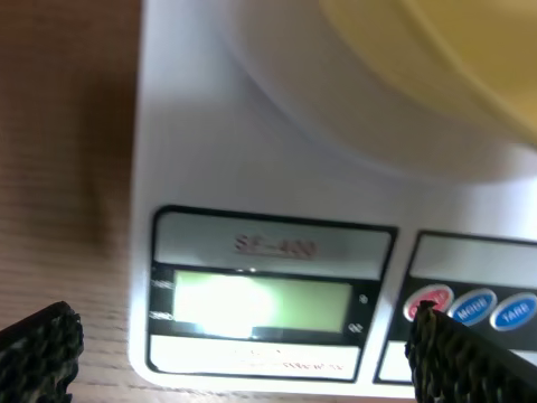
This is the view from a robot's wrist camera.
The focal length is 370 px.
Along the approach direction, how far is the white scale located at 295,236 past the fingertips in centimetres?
about 1.5 cm

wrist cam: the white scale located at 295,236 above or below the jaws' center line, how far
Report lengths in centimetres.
up: 1.9 cm

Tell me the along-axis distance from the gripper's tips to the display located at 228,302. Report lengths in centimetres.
about 1.1 cm

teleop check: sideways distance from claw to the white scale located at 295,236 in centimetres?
right: 1.3 cm

